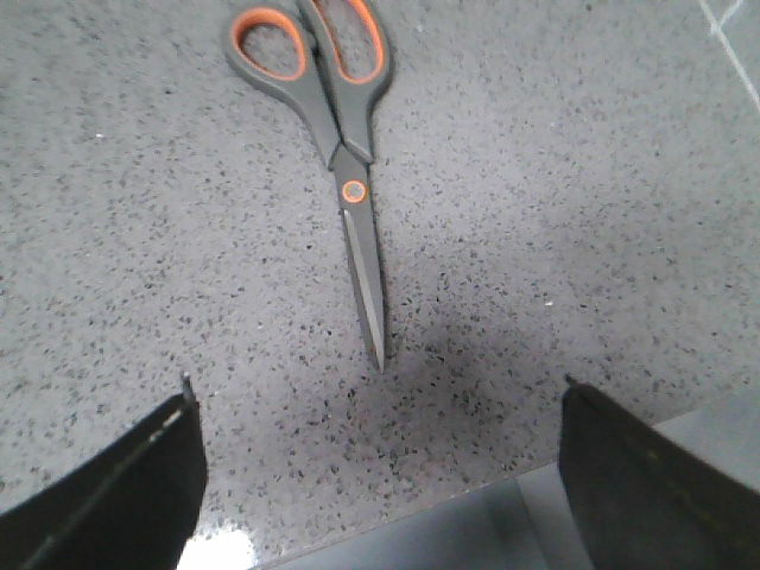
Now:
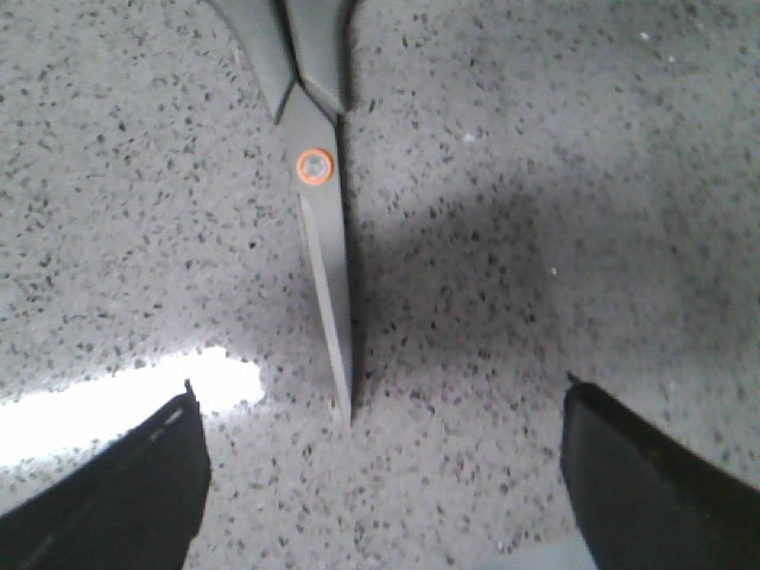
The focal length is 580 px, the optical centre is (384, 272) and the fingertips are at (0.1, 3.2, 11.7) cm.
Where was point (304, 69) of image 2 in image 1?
[346, 136]
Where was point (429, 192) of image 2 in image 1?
[428, 212]
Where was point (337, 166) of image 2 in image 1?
[369, 193]
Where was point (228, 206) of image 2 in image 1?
[293, 221]
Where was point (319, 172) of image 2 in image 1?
[357, 195]
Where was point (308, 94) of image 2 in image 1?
[349, 150]
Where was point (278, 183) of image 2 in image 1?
[326, 207]
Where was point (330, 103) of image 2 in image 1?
[363, 156]
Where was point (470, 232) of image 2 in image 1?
[457, 237]
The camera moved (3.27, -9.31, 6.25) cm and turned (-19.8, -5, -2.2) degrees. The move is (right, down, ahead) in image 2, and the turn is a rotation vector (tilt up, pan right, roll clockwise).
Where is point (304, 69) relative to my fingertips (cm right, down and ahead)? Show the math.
In image 1: (346, 136)
Lens distortion: small
Corrected for the turn = (346, 136) rotated by (19.8, 5, 2.2) degrees = (406, -105)
Disparity in y = -105 - 69 = -174 px
Pixels from centre = -105 - 272 = -377 px
Depth = (focal length * move down - pixels from centre * move ahead) / disparity = (580 * (-9.31) - (-377) * 6.25) / (-174) = (-5399.8 - (-2356.25)) / (-174) = -3043.55 / (-174) = 17.5 cm
Right of the camera = (x - centre x) * depth / focal length = (304 - 384) * 17.5 / 580 = -2.4 cm
Down from the camera = (y - centre y) * depth / focal length = (69 - 272) * 17.5 / 580 = -6.1 cm
Offset = (right, down, depth) - fingertips = (-2.4, -6.1, 17.5) - (0.1, 3.2, 11.7) = (-2.5, -9.3, 5.8) cm
Would closing now pinch that exact spot? no
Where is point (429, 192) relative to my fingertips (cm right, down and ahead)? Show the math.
In image 1: (428, 212)
Lens distortion: small
Corrected for the turn = (428, 212) rotated by (19.8, 5, 2.2) degrees = (494, -6)
Disparity in y = -6 - 192 = -198 px
Pixels from centre = -6 - 272 = -278 px
Depth = (focal length * move down - pixels from centre * move ahead) / disparity = (580 * (-9.31) - (-278) * 6.25) / (-198) = (-5399.8 - (-1737.5)) / (-198) = -3662.3 / (-198) = 18.5 cm
Right of the camera = (x - centre x) * depth / focal length = (429 - 384) * 18.5 / 580 = 1.4 cm
Down from the camera = (y - centre y) * depth / focal length = (192 - 272) * 18.5 / 580 = -2.6 cm
Offset = (right, down, depth) - fingertips = (1.4, -2.6, 18.5) - (0.1, 3.2, 11.7) = (1.3, -5.8, 6.8) cm
Would closing now pinch that exact spot? no
